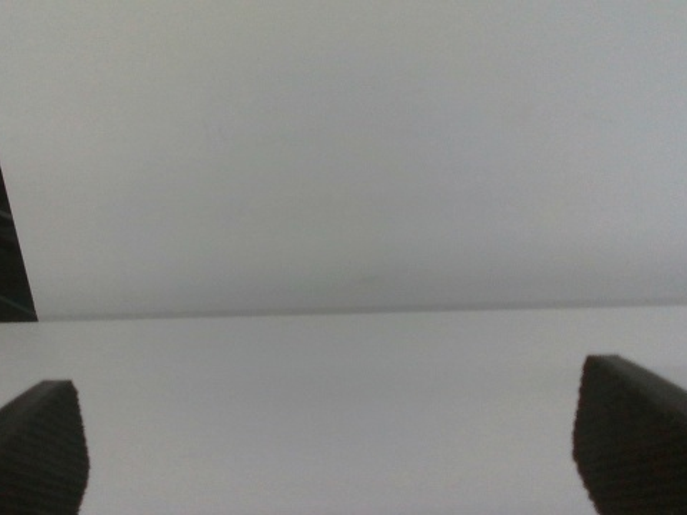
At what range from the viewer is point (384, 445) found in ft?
1.465

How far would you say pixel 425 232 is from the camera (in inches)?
24.95

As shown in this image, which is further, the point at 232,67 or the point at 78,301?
the point at 78,301

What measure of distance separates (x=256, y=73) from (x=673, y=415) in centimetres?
52.0

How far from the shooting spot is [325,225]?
62.6 centimetres

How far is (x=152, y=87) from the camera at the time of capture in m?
0.565

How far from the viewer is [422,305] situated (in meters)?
0.667

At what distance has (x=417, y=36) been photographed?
559 mm

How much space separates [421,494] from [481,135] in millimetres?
331

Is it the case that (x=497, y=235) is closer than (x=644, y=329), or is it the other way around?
(x=644, y=329)

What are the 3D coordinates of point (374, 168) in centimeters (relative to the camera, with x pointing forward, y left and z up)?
(60.5, -2.8, 8.3)

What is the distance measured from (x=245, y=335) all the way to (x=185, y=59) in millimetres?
248

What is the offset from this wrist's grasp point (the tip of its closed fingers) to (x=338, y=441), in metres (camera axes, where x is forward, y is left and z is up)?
(0.331, 0.001, -0.099)

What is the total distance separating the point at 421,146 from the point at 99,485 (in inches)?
15.21

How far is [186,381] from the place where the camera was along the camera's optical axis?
516mm

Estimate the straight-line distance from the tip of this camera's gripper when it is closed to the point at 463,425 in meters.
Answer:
0.369

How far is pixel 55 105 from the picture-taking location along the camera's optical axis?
567 millimetres

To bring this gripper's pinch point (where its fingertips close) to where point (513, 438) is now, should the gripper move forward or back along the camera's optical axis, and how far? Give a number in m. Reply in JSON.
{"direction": "forward", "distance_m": 0.334}

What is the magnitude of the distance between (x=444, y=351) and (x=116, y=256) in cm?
32.8

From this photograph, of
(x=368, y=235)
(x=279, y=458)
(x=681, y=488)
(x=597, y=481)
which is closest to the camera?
(x=681, y=488)

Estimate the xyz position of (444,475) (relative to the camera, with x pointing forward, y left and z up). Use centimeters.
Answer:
(42.1, -6.5, -14.0)

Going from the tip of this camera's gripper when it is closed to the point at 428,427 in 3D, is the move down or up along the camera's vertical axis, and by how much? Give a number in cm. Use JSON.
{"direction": "down", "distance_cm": 9.1}

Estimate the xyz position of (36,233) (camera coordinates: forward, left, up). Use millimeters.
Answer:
(616, 297, 23)

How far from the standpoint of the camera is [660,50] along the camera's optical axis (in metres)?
0.575

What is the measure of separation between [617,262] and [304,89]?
0.351m

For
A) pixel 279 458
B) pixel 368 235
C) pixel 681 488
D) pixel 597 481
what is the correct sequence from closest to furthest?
pixel 681 488, pixel 597 481, pixel 279 458, pixel 368 235

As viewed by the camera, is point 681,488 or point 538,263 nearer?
point 681,488
